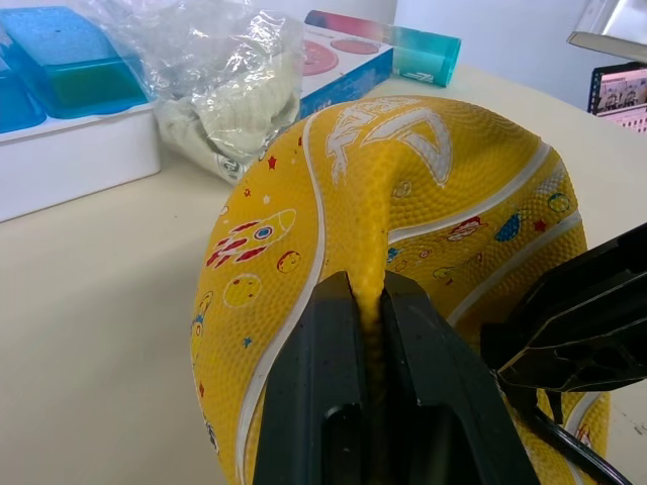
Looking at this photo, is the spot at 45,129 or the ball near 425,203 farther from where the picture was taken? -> spot at 45,129
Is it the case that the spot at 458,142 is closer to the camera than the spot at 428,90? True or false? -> True
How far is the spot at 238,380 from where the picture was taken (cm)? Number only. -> 10.7
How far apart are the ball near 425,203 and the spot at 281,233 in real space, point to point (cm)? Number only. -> 4.7
